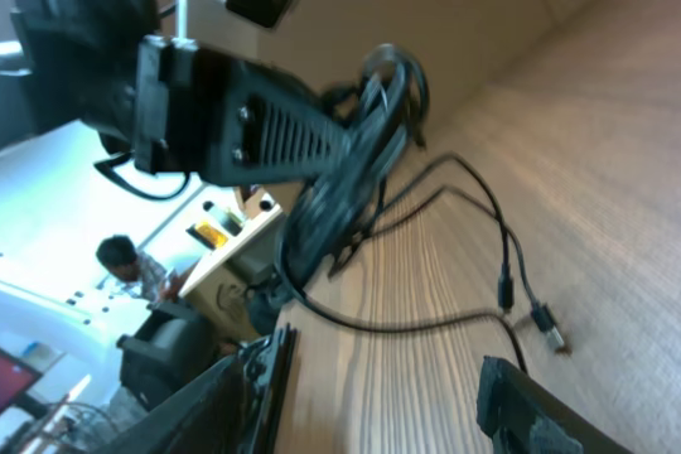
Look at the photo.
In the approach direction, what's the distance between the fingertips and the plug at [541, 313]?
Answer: 17.3 cm.
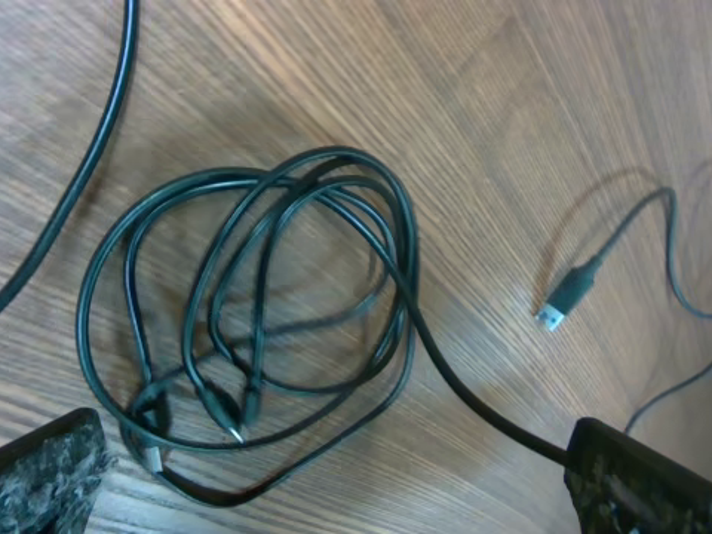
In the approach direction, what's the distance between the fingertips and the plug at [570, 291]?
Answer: 17.9 cm.
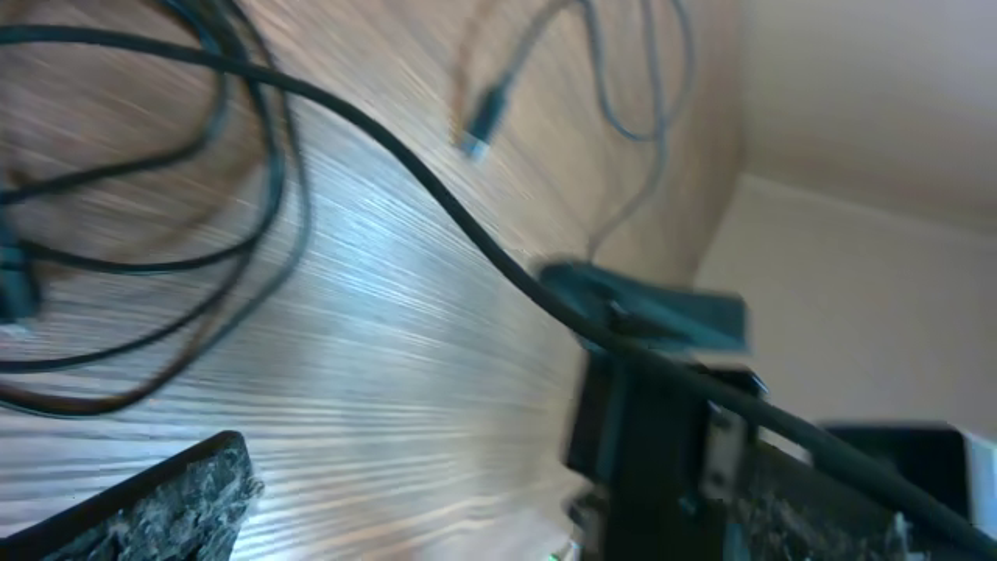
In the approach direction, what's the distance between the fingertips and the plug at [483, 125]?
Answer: 22.3 cm.
